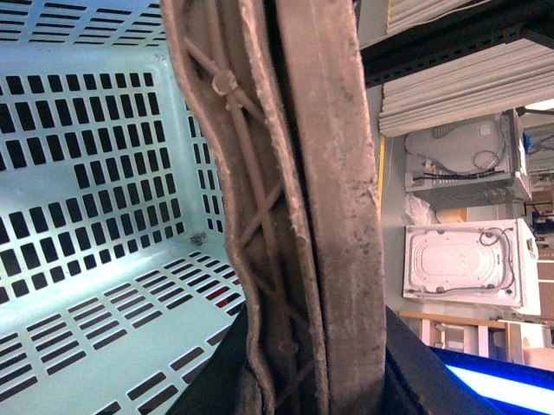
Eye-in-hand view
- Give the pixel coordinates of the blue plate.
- not in view
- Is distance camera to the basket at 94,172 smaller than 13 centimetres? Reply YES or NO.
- NO
